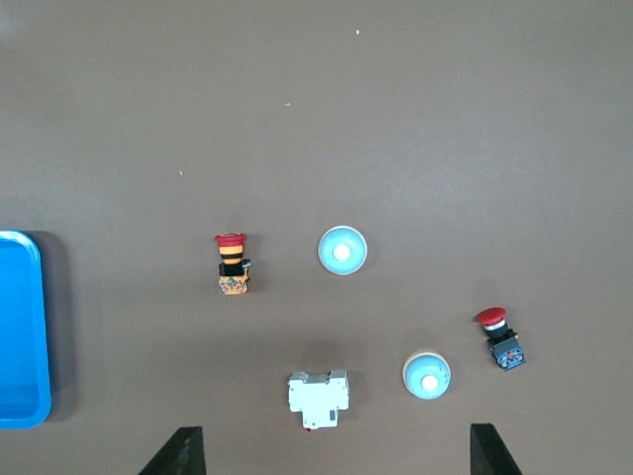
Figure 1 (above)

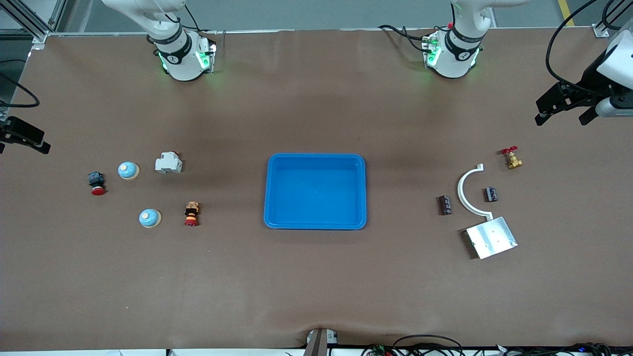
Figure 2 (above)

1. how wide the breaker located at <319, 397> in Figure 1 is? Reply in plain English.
Approximately 8.0 centimetres.
